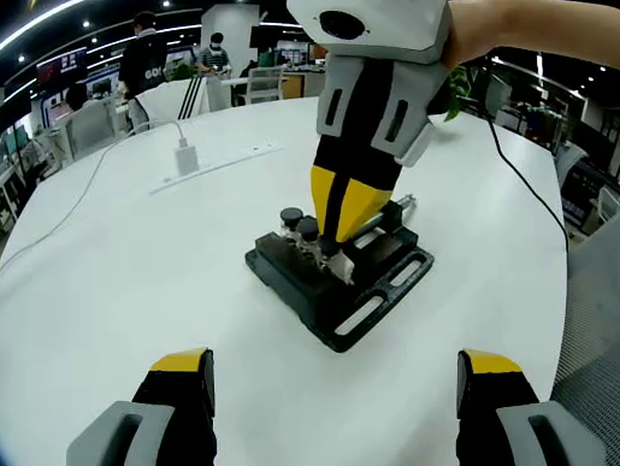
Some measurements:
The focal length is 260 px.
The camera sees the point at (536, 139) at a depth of 2.958 meters.
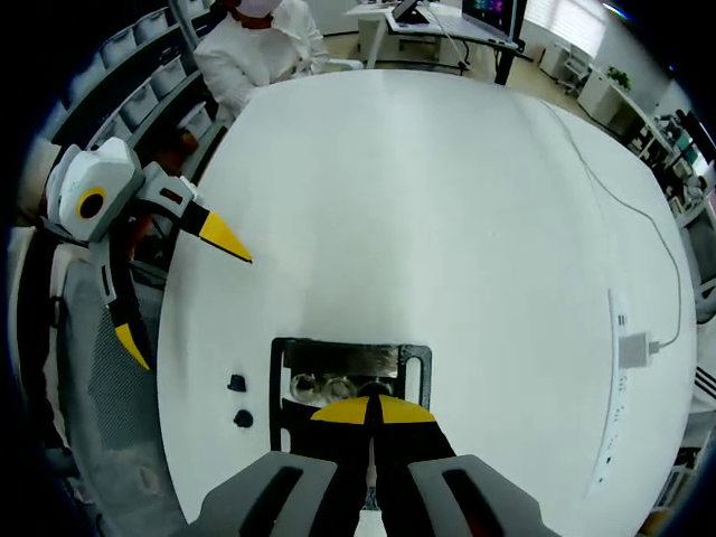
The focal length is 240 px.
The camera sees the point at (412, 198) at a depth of 0.228 meters.
